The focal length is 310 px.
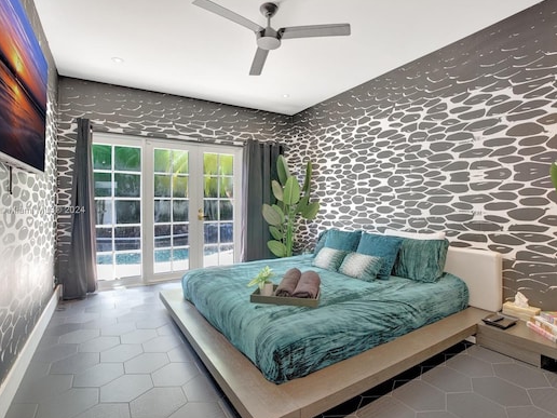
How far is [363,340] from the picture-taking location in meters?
2.00

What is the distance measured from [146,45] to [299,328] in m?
3.08

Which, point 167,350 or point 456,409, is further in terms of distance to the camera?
point 167,350

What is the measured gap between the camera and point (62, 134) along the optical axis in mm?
3977

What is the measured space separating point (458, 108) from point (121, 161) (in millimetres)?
4290

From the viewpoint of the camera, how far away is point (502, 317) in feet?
8.19

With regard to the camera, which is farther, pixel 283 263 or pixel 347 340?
pixel 283 263

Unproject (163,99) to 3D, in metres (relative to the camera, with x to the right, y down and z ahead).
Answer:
(-1.65, -1.58, 4.54)

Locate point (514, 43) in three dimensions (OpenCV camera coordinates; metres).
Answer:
(2.09, -1.46, 2.61)

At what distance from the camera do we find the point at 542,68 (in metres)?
2.46

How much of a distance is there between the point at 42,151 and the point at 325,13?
2.64m

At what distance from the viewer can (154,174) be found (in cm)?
460

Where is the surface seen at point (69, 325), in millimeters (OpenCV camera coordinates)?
(-2015, 1131, 3063)

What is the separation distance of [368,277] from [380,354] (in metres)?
0.95

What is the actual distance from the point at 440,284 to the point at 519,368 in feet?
2.61

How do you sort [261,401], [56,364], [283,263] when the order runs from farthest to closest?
[283,263] > [56,364] > [261,401]

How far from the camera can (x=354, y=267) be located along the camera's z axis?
2999 mm

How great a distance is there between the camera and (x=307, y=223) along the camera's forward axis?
5297 mm

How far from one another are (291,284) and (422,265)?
1354 millimetres

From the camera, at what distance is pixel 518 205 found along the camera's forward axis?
2.60m

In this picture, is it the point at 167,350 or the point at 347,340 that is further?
the point at 167,350

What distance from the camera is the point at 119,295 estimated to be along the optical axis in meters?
4.01

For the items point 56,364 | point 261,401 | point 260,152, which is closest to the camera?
point 261,401
